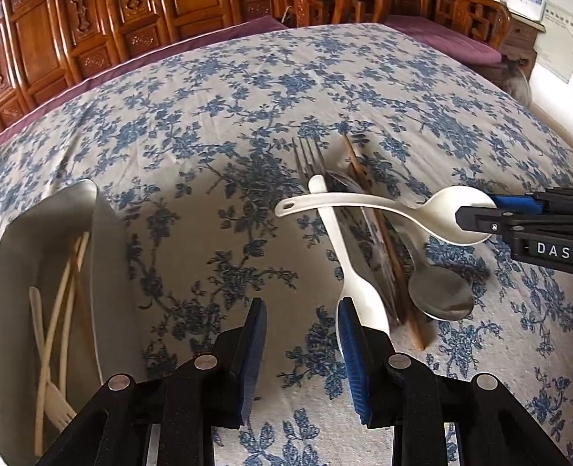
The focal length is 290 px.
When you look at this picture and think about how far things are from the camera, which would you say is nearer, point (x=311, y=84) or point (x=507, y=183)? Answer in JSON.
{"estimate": "point (x=507, y=183)"}
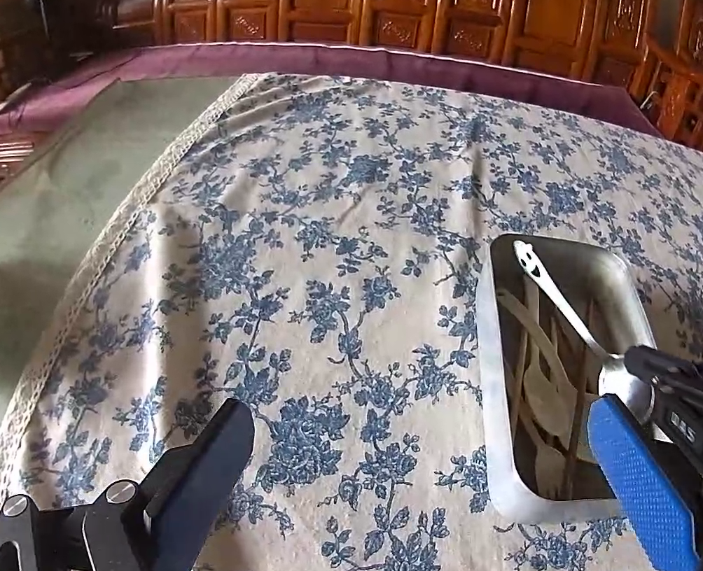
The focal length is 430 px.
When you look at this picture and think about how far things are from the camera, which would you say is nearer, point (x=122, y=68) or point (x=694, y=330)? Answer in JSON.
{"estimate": "point (x=694, y=330)"}
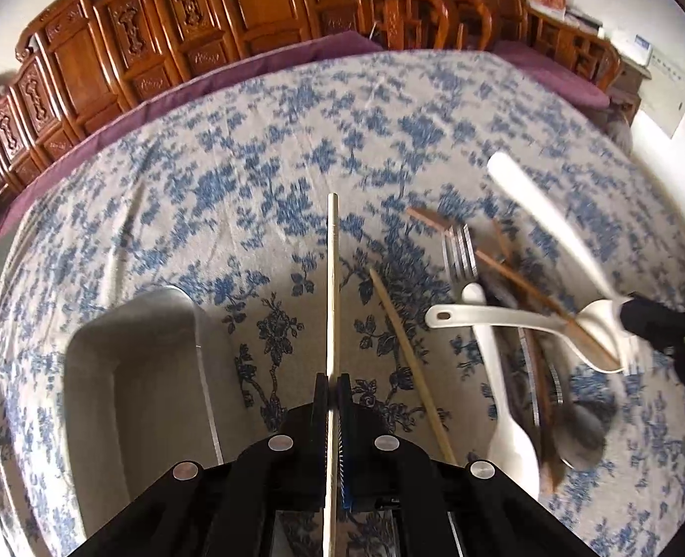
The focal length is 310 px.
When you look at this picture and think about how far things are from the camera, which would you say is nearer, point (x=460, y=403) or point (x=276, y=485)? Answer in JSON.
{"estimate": "point (x=276, y=485)"}
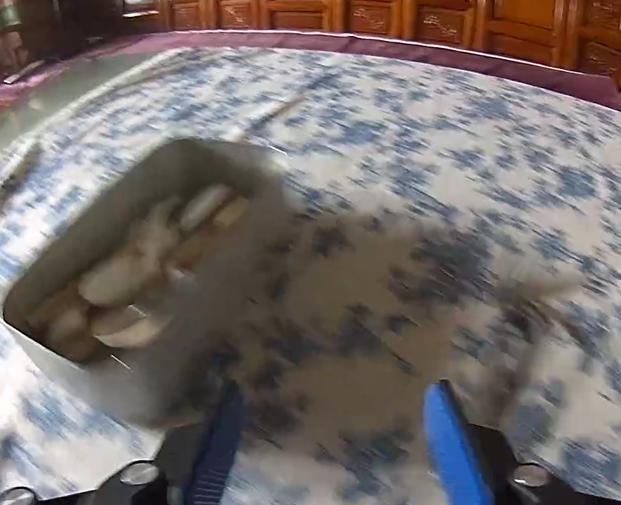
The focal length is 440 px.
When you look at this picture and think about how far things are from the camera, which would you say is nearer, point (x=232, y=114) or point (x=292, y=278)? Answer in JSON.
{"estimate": "point (x=292, y=278)"}
